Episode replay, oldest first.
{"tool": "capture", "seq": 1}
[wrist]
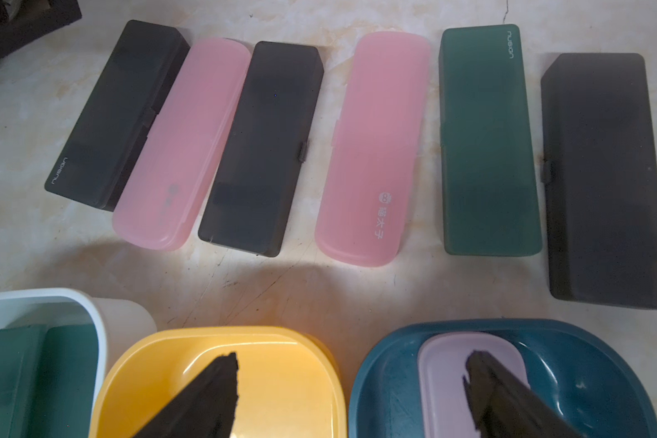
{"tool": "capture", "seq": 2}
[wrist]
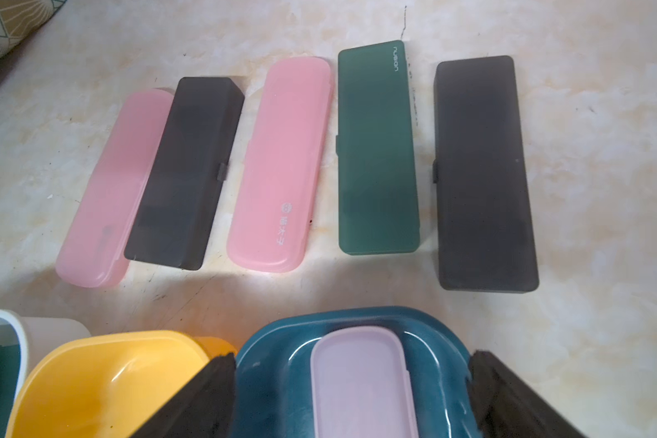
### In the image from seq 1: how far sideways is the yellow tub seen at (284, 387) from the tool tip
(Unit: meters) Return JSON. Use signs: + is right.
{"right_m": -0.058}

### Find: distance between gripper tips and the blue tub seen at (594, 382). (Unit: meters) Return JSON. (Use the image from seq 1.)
{"value_m": 0.182}

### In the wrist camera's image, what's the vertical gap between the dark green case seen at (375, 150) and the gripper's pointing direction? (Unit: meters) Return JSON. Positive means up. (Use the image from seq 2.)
{"up_m": 0.023}

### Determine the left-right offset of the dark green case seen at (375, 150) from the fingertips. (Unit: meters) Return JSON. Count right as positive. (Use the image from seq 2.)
{"right_m": 0.021}

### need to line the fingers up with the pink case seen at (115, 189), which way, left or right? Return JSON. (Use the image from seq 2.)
{"value": "left"}

